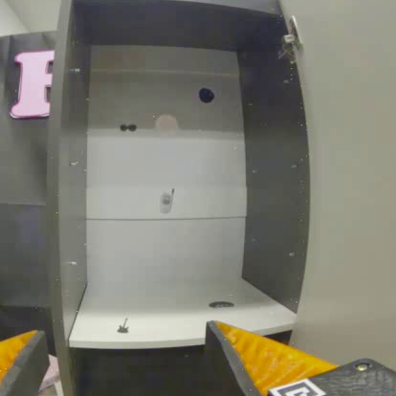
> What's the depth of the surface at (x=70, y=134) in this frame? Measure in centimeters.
Around 42.2 centimeters.
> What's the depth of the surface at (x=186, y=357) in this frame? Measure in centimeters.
Around 63.7 centimeters.
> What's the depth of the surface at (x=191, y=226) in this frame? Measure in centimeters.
Around 70.7 centimeters.
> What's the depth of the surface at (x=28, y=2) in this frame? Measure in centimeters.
Around 181.0 centimeters.
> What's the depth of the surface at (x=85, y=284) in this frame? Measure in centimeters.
Around 60.4 centimeters.
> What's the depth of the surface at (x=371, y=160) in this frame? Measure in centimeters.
Around 33.3 centimeters.
